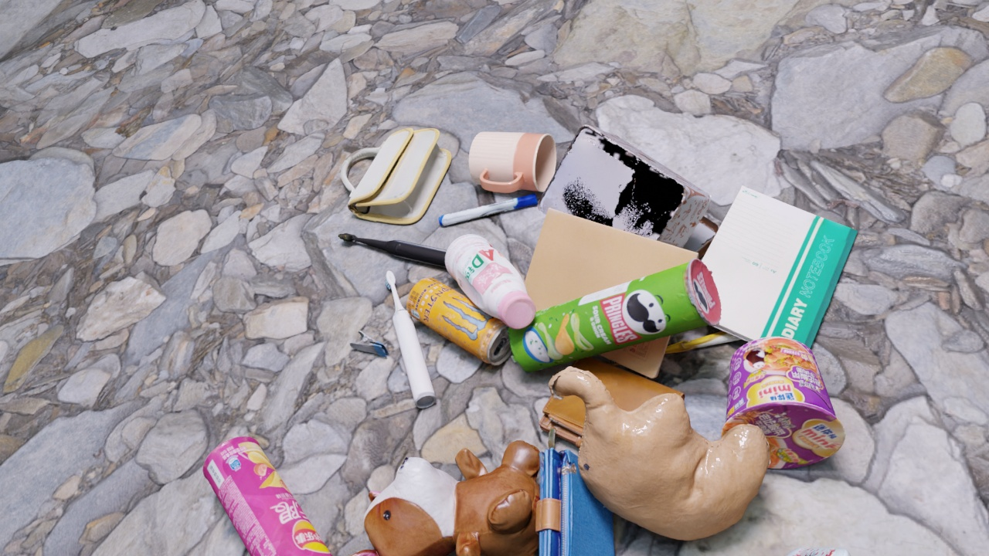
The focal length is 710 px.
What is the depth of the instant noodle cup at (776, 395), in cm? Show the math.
Edge pixels: (783, 337), (783, 469)
True size across the view ≈ 13.3 cm
Size in pixels = 469 − 337 = 132 px
Depth = focal length × true size / size in pixels = 710 × 13.3 / 132 = 71.5 cm
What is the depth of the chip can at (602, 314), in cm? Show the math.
Edge pixels: (509, 342), (717, 289)
True size across the view ≈ 23.6 cm
Size in pixels = √((717 − 509)² + (342 − 289)²) = 215 px
Depth = focal length × true size / size in pixels = 710 × 23.6 / 215 = 77.9 cm
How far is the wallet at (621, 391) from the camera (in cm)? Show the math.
Edge pixels: (539, 424), (683, 394)
True size across the view ≈ 16.1 cm
Size in pixels = √((683 − 539)² + (424 − 394)²) = 147 px
Depth = focal length × true size / size in pixels = 710 × 16.1 / 147 = 77.8 cm
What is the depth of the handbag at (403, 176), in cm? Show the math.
Edge pixels: (341, 169), (448, 169)
True size across the view ≈ 16.7 cm
Size in pixels = 448 − 341 = 107 px
Depth = focal length × true size / size in pixels = 710 × 16.7 / 107 = 110.8 cm
